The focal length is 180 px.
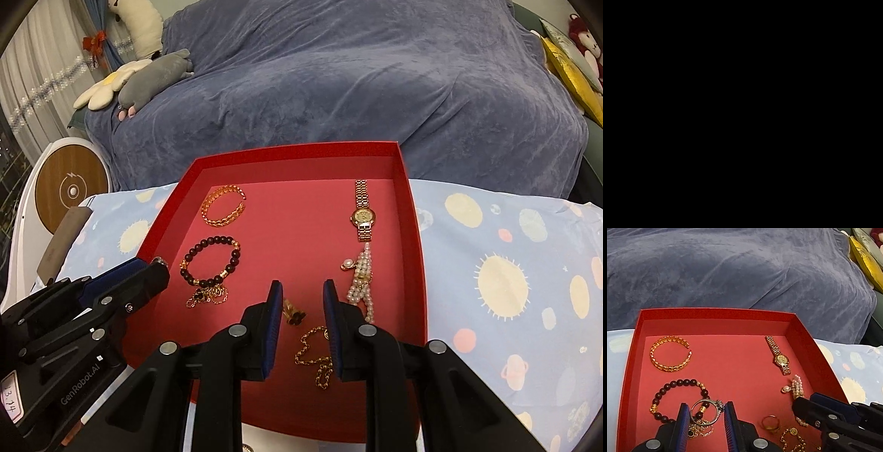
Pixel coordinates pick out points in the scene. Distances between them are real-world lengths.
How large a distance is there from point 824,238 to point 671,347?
4.259 feet

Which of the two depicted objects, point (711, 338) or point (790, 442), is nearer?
point (790, 442)

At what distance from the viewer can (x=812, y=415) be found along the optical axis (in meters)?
0.13

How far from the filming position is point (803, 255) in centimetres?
89.2

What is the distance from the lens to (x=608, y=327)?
590mm

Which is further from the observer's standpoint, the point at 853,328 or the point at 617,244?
the point at 853,328

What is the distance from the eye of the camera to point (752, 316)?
282 millimetres

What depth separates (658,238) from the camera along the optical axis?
25.42 inches

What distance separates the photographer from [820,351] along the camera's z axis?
244 mm

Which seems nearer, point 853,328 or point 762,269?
point 762,269

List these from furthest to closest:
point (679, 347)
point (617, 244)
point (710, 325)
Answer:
1. point (617, 244)
2. point (710, 325)
3. point (679, 347)

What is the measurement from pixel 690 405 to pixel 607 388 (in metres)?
0.10

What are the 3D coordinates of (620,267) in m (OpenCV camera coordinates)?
(-0.415, -0.273, 0.510)

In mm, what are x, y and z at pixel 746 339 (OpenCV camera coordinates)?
(3, -2, 296)

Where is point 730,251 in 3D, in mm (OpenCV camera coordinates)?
(-41, -346, 664)

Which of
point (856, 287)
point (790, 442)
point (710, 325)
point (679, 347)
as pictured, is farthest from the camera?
point (856, 287)

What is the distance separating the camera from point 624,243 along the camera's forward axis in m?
0.59

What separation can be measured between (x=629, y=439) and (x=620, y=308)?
61.2 cm

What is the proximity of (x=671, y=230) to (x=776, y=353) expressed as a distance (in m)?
0.84

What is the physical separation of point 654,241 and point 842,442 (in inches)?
31.74

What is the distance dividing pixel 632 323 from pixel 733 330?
0.52 m

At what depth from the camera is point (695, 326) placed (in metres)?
0.26

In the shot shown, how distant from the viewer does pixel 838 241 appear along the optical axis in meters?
1.15
